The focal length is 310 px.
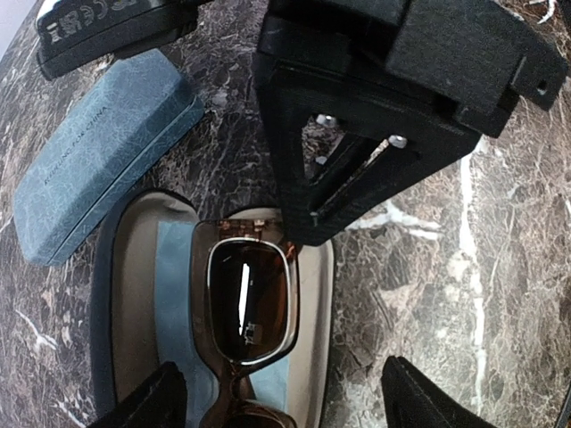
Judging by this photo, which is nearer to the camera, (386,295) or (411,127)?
(411,127)

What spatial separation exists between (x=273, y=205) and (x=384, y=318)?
0.262 feet

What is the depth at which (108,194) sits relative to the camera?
16.8 cm

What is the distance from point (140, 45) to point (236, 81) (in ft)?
0.367

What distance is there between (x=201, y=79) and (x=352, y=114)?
0.147m

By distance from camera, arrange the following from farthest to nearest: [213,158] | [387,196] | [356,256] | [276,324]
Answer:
[213,158]
[356,256]
[276,324]
[387,196]

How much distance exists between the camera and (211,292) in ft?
0.399

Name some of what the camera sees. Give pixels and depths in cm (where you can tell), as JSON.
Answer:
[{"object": "closed blue-grey case", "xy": [98, 169], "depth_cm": 14.9}, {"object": "black glasses case", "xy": [323, 294]}]

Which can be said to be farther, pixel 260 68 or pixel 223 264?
pixel 223 264

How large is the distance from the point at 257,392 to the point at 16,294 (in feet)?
0.794

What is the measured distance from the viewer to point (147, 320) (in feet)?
0.331

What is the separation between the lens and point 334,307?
0.142 m

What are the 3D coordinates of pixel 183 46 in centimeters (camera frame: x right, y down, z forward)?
(-7.0, -12.4, 19.5)

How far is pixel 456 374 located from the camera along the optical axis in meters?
0.121

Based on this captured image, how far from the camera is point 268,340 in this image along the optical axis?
0.120 meters

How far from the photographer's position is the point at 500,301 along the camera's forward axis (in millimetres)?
122

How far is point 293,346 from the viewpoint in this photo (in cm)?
12.3

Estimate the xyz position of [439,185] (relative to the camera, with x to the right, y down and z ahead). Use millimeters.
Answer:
(82, -15, 140)
